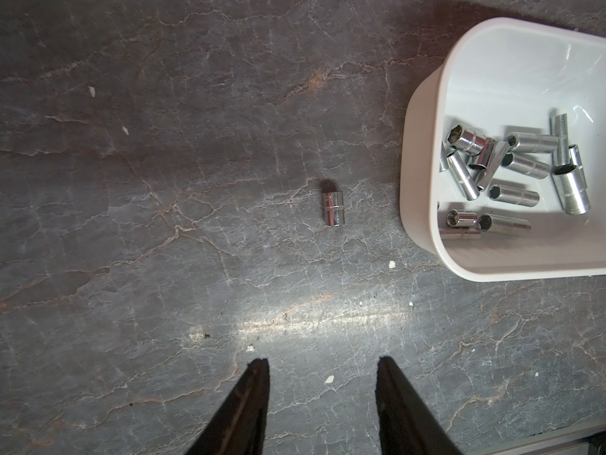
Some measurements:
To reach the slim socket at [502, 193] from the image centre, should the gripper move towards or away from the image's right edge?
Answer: Towards.
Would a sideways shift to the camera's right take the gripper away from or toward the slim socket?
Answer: Toward.
